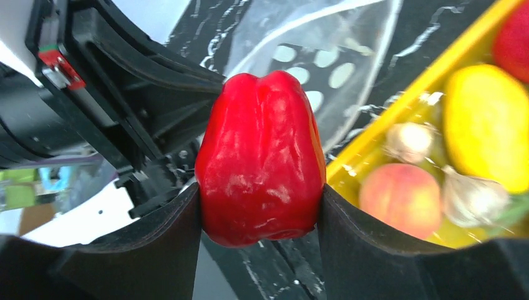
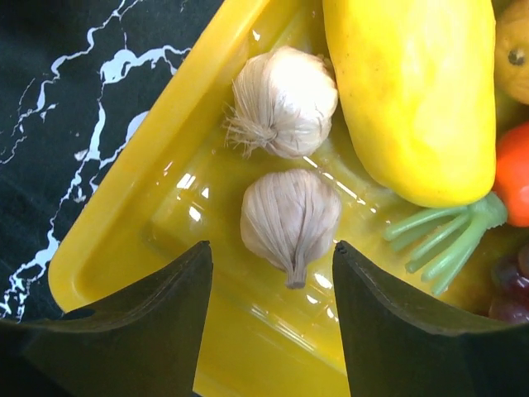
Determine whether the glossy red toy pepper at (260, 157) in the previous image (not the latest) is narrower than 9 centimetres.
yes
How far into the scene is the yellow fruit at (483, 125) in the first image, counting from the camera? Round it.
23 centimetres
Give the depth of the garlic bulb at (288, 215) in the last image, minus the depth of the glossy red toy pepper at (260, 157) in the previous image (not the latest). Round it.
3 centimetres
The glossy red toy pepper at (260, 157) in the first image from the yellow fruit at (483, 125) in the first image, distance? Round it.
23 centimetres
